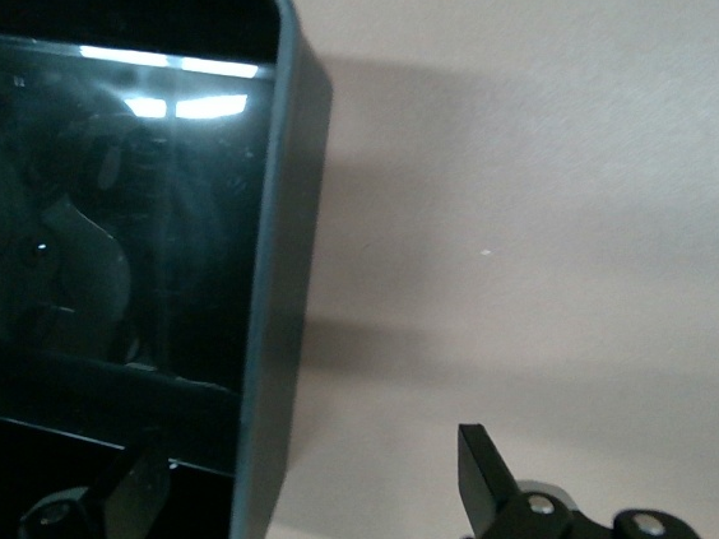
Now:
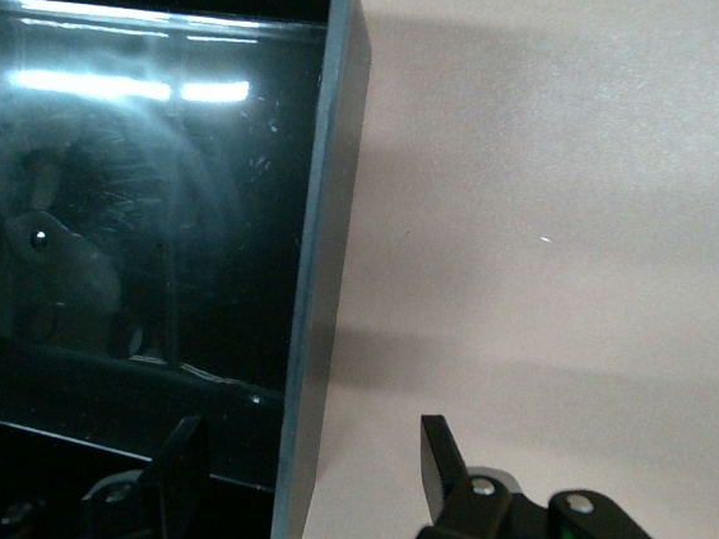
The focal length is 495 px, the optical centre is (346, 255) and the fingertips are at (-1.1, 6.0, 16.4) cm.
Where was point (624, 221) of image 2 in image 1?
[553, 236]
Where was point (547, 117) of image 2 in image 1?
[485, 146]
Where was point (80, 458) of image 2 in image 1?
[72, 449]
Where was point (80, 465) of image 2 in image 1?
[72, 455]
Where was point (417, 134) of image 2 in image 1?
[374, 159]
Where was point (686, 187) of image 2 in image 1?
[605, 208]
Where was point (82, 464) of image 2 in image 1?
[73, 454]
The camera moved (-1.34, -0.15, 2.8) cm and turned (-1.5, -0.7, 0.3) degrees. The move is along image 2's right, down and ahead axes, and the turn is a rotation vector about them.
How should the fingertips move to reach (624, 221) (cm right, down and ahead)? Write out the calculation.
Same point in image 1: (553, 236)
Lens distortion: small
Corrected for the turn = (553, 236) rotated by (1.5, 0.7, -0.3) degrees = (560, 222)
Shift in x = 560 - 624 = -64 px
Pixels from centre = 560 - 346 = 214 px
Depth = (focal length * move right - pixels from centre * move ahead) / shift = (495 * (-1.34) - 214 * 2.8) / (-64) = (-663.3 - 599.2) / (-64) = -1262.5 / (-64) = 19.7 cm
Right of the camera = (x - centre x) * depth / focal length = (624 - 346) * 19.7 / 495 = 11.1 cm
Down from the camera = (y - centre y) * depth / focal length = (221 - 255) * 19.7 / 495 = -1.4 cm
From the fingertips = (right, down, depth) - fingertips = (11.1, -1.4, 19.7) - (-1.1, 6.0, 16.4) = (12.2, -7.4, 3.3) cm
Would closing now pinch that exact spot? no
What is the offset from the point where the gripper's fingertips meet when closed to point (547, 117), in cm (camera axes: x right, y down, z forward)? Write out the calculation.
Same point in image 1: (485, 146)
Lens distortion: small
Corrected for the turn = (485, 146) rotated by (1.5, 0.7, -0.3) degrees = (492, 131)
Shift in x = 492 - 547 = -55 px
Pixels from centre = 492 - 346 = 146 px
Depth = (focal length * move right - pixels from centre * move ahead) / shift = (495 * (-1.34) - 146 * 2.8) / (-55) = (-663.3 - 408.8) / (-55) = -1072.1 / (-55) = 19.5 cm
Right of the camera = (x - centre x) * depth / focal length = (547 - 346) * 19.5 / 495 = 7.9 cm
Down from the camera = (y - centre y) * depth / focal length = (117 - 255) * 19.5 / 495 = -5.4 cm
From the fingertips = (right, down, depth) - fingertips = (7.9, -5.4, 19.5) - (-1.1, 6.0, 16.4) = (9.0, -11.4, 3.1) cm
Would closing now pinch that exact spot? no
